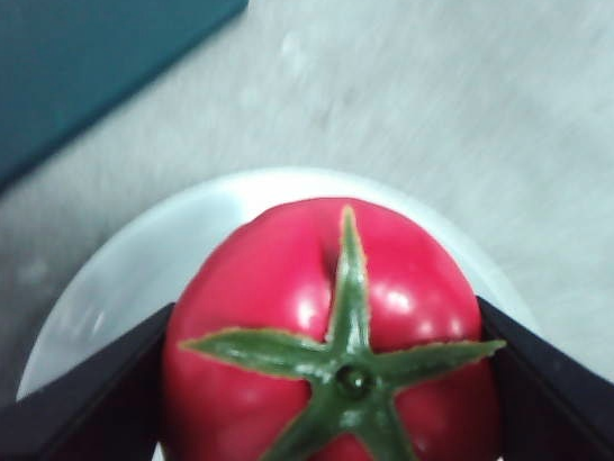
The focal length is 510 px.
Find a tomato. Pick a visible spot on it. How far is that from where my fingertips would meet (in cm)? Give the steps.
Where the fingertips would meet: at (331, 314), depth ~ 12.3 cm
Tomato: at (295, 326), depth ~ 9.6 cm
Forward = object depth - fingertip depth = 9.6 - 12.3 = -2.7 cm
Right of the fingertips ~ -0.7 cm
Down from the fingertips ~ -0.4 cm
Total distance = sqrt(forward**2 + right**2 + down**2) = sqrt((-2.7)**2 + (-0.7)**2 + (-0.4)**2) = 2.8 cm
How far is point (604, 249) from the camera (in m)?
0.269
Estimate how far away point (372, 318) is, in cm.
10.1
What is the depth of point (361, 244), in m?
0.105
